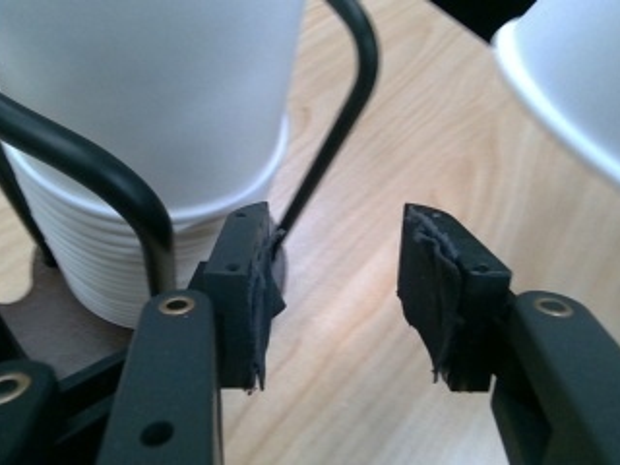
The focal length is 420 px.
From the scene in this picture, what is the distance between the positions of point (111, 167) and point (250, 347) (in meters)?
0.038

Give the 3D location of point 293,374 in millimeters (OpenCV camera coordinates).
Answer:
(-8, 63, 186)

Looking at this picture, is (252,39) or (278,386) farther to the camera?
(278,386)

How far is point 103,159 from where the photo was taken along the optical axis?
0.067 metres

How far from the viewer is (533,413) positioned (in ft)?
0.226

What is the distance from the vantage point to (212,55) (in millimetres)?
73

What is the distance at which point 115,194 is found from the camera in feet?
0.223

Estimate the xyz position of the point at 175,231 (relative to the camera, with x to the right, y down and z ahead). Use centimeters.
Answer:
(-3.4, 0.0, 10.4)

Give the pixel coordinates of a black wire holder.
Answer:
[78, 165]

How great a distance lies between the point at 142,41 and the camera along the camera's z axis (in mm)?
67

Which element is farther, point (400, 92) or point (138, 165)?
point (400, 92)

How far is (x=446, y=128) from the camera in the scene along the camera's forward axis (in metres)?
0.308

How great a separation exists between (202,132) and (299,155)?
0.558 ft

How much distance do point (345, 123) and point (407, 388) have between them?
0.133 metres

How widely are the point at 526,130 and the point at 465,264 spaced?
308mm

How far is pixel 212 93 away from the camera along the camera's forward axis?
0.079m

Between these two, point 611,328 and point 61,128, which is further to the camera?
point 611,328

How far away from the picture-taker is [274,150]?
11.4cm
